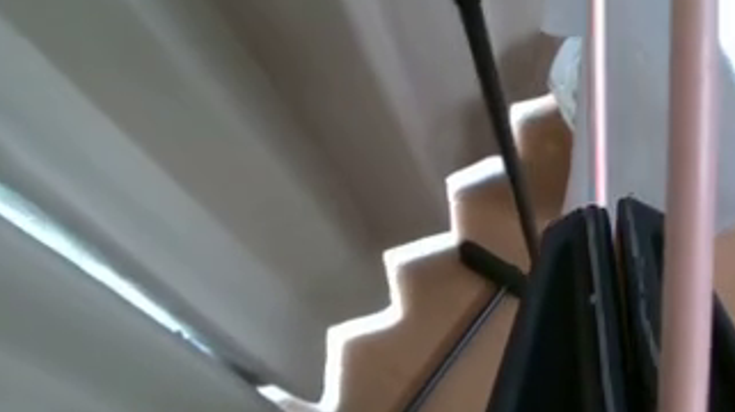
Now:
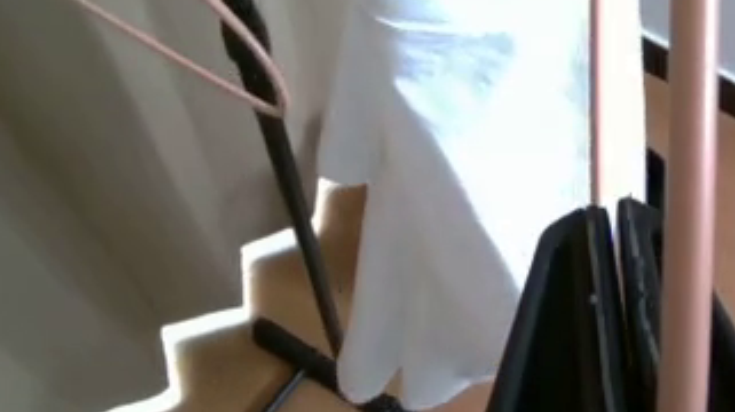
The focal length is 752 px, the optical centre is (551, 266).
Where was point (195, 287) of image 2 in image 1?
[411, 213]
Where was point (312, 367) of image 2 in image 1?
[513, 283]
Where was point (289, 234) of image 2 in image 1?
[492, 160]
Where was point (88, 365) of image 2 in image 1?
[326, 278]
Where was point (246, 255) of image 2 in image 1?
[451, 184]
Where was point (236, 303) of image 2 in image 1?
[446, 228]
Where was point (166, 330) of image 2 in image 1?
[387, 254]
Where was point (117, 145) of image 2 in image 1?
[344, 75]
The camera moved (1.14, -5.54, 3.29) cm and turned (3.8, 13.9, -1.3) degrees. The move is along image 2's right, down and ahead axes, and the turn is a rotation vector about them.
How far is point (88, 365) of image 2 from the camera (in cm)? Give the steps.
In image 1: (326, 278)
Lens distortion: small
Without the rotation = (326, 278) rotated by (-3.8, -13.9, 1.3) degrees = (105, 324)
Parallax in y = 324 - 365 = -41 px
Pixels from centre = 324 - 266 = 58 px
Depth = (focal length · move down - pixels from centre · move ahead) / parallax = (752 · (-5.54) - 58 · 3.29) / (-41) = (-4166.08 - 190.82) / (-41) = -4356.9 / (-41) = 106.3 cm
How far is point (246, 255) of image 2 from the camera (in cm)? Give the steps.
In image 1: (451, 184)
Lens distortion: small
Without the rotation = (451, 184) rotated by (-3.8, -13.9, 1.3) degrees = (258, 226)
Parallax in y = 226 - 255 = -29 px
Pixels from centre = 226 - 266 = -40 px
Depth = (focal length · move down - pixels from centre · move ahead) / parallax = (752 · (-5.54) - (-40) · 3.29) / (-29) = (-4166.08 - (-131.6)) / (-29) = -4034.48 / (-29) = 139.1 cm
